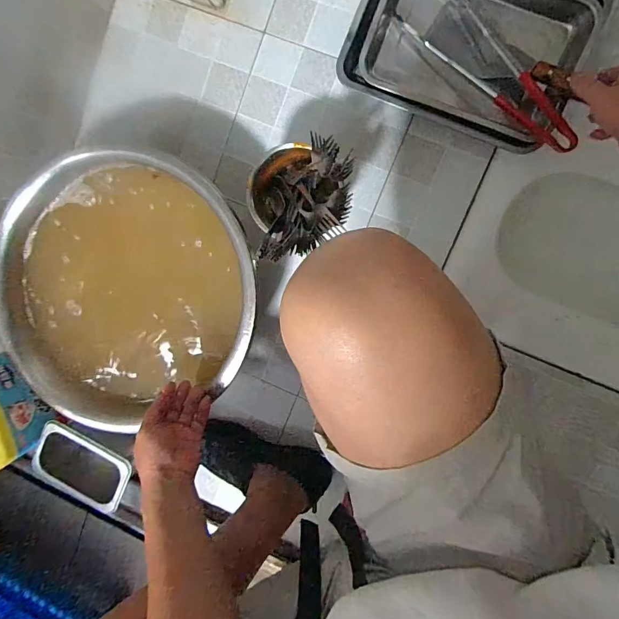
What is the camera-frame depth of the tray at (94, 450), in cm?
65.9
